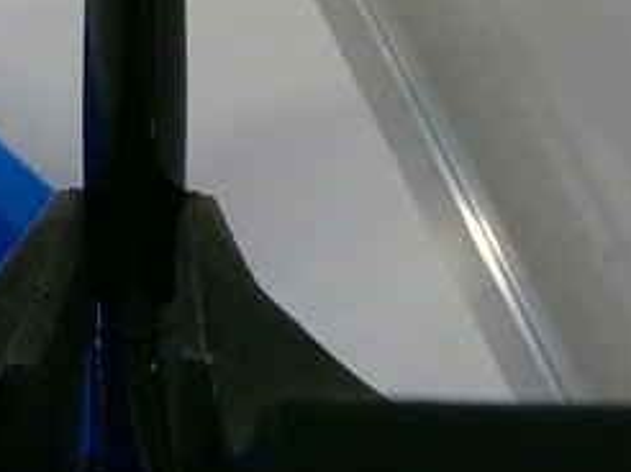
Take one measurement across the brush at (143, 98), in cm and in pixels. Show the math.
Actual span ≈ 1.3 cm
Opposite edges: (84, 98), (182, 98)
Span in pixels = 182 - 84 = 98 px
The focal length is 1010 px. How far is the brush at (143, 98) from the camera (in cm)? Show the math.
Depth = focal length * actual span / span in pixels = 1010 * 1.3 / 98 = 13.4 cm
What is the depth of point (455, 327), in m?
0.356
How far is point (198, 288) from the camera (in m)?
0.103
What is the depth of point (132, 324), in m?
0.133
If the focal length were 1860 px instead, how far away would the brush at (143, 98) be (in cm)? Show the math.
Depth = focal length * actual span / span in pixels = 1860 * 1.3 / 98 = 24.7 cm
